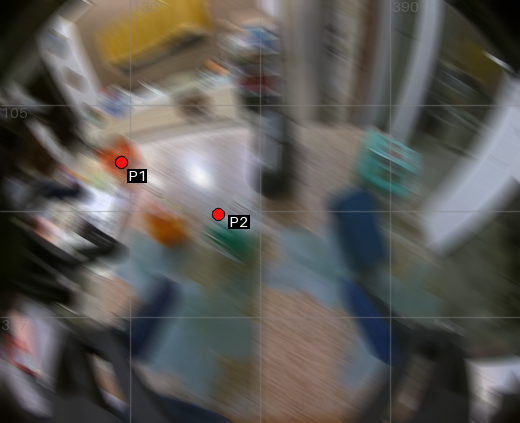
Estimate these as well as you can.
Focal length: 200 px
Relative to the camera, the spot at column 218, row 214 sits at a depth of 36.0cm.
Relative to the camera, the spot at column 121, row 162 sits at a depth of 71.8cm.
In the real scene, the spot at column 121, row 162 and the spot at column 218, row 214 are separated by 71.5cm, point to point.
